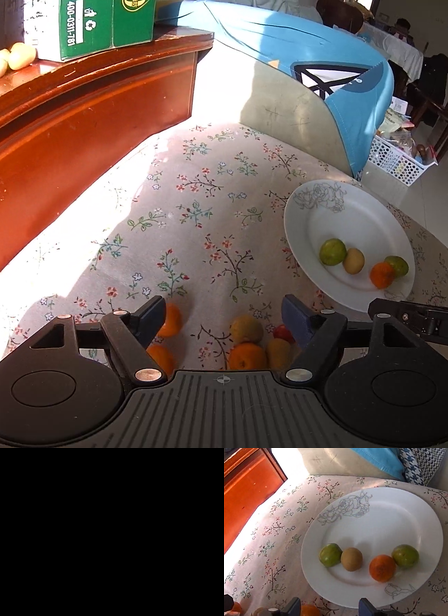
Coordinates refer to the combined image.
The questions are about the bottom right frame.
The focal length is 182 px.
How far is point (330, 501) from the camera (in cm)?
33.8
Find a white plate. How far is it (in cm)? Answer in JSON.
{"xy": [379, 522], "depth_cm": 26.1}
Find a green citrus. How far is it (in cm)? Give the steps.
Pixel: (330, 555)
Edges: (320, 561), (341, 549)
Apparent size = √((341 - 320)² + (561 - 549)²) = 24 px
Real size ≈ 3.2 cm
Distance from the camera = focal length · real size / apparent size = 182 · 3.2 / 24 = 24.3 cm
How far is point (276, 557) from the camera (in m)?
0.32
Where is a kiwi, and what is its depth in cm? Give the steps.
Pixel: (351, 559)
Edges: (351, 547), (351, 571)
Apparent size = 571 - 547 = 24 px
Real size ≈ 3.0 cm
Distance from the camera = focal length · real size / apparent size = 182 · 3.0 / 24 = 22.8 cm
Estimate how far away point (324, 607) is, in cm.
23.0
